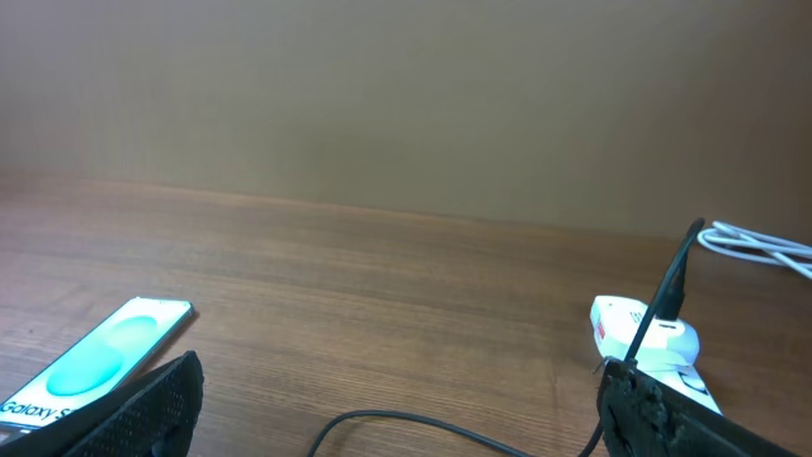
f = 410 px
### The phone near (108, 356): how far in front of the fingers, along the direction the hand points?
approximately 18.7cm

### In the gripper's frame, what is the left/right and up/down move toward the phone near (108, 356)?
left by 24.2cm / down by 16.4cm

